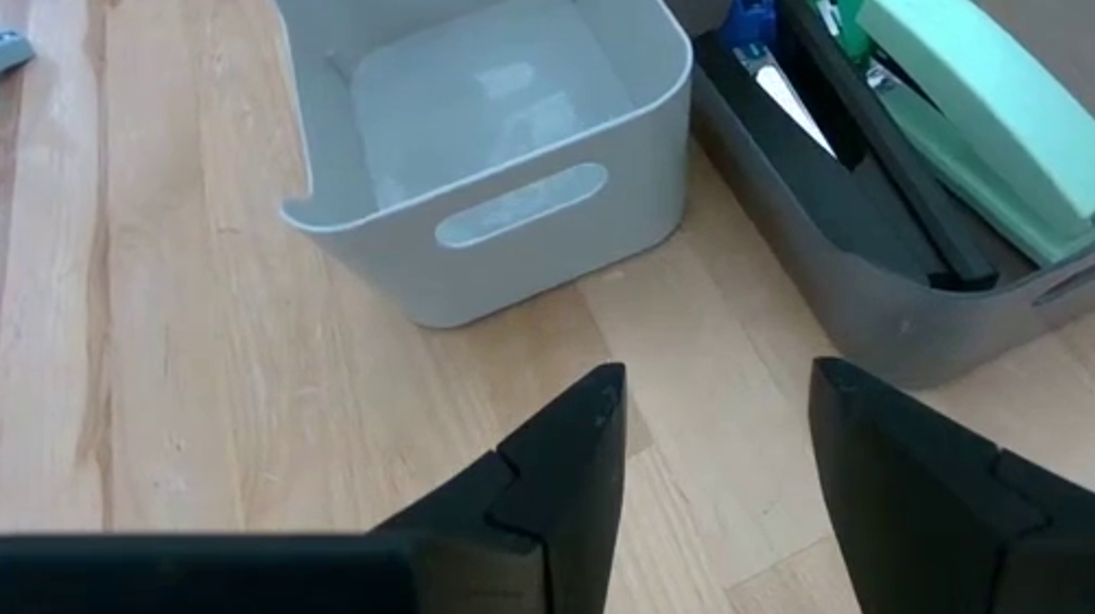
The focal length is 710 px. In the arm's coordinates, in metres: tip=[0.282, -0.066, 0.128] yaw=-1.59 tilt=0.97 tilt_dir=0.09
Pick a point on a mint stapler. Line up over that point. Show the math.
Mint stapler: at (995, 110)
Spot straight below the gripper: (748, 572)
Offset right in the image ≈ 0.094 m
Offset up in the image ≈ 0.133 m
Image right, in the arm's axes = (cos(yaw), sin(yaw)) = (cos(-1.59), sin(-1.59)) = (-0.019, -1.000)
Image up, in the arm's axes = (-sin(yaw), cos(yaw)) = (1.000, -0.019)
Move = offset right * image right + offset up * image up = 0.094 * (-0.019, -1.000) + 0.133 * (1.000, -0.019) = (0.131, -0.097) m
Target = tip + move = (0.282, -0.066) + (0.131, -0.097) = (0.413, -0.163) m
Length of the move = sqrt(0.131^2 + (-0.097)^2) = 0.163 m
Lined up to begin with (within 0.02 m)? 0.163 >= 0.02, so no
